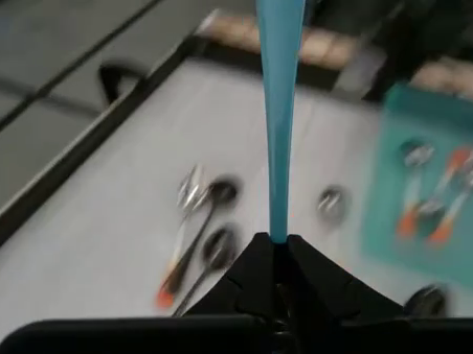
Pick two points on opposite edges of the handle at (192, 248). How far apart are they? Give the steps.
Physical size ≈ 12.8 cm
Endpoints: (160, 306), (216, 208)
Size in pixels = √((216 − 160)² + (306 − 208)²) = 113 px
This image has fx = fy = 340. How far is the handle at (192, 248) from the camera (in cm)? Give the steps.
Depth = focal length × physical size / size in pixels = 340 × 12.8 / 113 = 38.5 cm
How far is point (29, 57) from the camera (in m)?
2.129
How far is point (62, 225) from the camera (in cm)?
39.6
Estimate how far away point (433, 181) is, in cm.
43.8
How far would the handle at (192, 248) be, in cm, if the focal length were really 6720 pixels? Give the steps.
Depth = focal length × physical size / size in pixels = 6720 × 12.8 / 113 = 761.2 cm
